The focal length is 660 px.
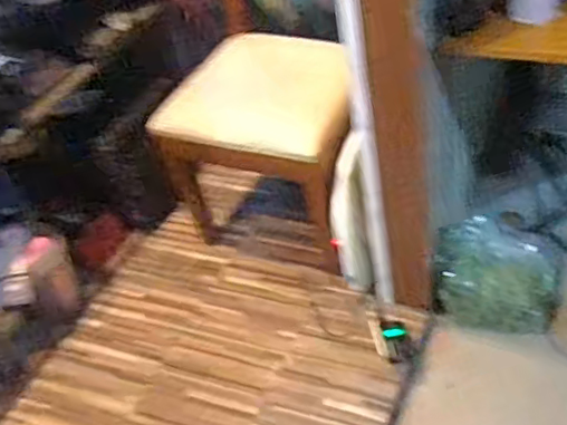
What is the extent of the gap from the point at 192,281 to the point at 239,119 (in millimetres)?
442

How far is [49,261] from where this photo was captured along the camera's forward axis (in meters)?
1.737

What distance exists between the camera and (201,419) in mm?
1501

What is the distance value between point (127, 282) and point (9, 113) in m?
0.494

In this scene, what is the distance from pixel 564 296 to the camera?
1558 millimetres

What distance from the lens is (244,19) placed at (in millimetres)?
1926

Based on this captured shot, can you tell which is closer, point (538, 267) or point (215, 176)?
point (538, 267)

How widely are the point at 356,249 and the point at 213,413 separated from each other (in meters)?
0.514

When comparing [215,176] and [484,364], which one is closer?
[484,364]

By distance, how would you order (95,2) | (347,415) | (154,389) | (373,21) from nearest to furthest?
(373,21) → (347,415) → (154,389) → (95,2)

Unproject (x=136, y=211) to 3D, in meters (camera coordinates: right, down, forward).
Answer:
(-0.415, 0.007, 2.035)

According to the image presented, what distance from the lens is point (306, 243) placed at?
185.4 centimetres

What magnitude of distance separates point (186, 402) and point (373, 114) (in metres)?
0.786

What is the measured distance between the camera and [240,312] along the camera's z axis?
68.20 inches

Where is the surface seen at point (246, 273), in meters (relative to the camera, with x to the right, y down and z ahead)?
(-0.096, 0.170, 1.817)

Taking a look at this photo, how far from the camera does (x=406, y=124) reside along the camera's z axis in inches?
52.44

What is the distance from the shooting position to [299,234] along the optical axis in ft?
6.146

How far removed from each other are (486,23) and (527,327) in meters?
0.717

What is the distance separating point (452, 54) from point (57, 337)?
1.187m

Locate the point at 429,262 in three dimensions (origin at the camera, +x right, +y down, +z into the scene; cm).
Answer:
(35.1, 12.0, 155.8)

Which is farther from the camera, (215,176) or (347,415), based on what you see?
(215,176)

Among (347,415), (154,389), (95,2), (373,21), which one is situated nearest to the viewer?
(373,21)

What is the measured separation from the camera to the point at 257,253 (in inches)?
73.22
